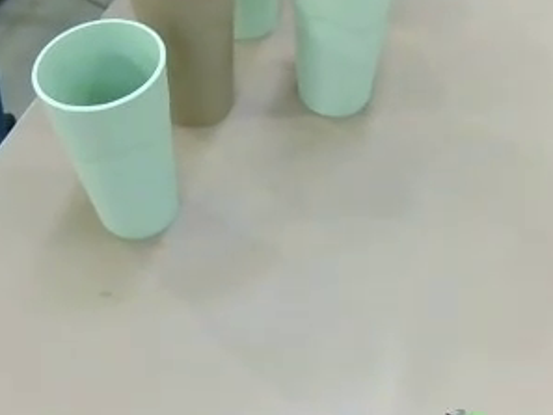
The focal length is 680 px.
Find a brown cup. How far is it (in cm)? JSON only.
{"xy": [192, 6], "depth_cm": 47.9}
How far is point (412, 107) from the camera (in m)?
0.592
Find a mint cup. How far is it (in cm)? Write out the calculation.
Location: (101, 84)
Edges: (58, 135), (169, 125)
Span in pixels = √((169 − 58)² + (135 − 125)²) = 111 px
Physical span ≈ 7.5 cm
Distance = focal length × physical span ÷ span in pixels = 680 × 7.5 ÷ 111 = 45.9 cm
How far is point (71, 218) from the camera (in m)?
0.559
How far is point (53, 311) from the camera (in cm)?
51.2
